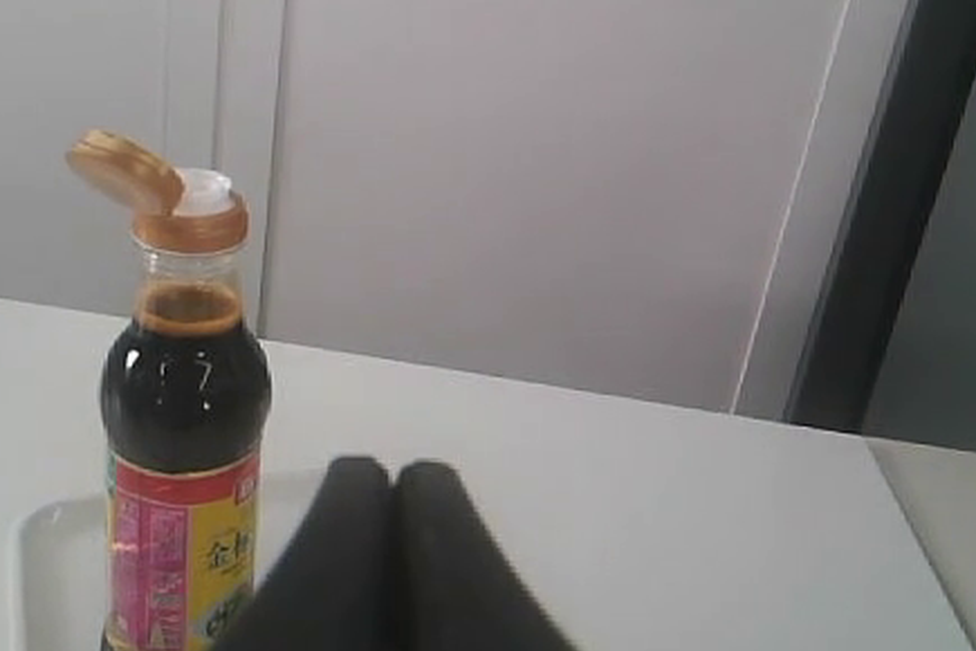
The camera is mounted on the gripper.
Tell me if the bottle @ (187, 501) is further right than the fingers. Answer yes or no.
No.
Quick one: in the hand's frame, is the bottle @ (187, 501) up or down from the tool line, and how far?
Down by 15.9 cm.
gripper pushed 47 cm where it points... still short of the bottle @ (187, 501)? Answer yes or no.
No.
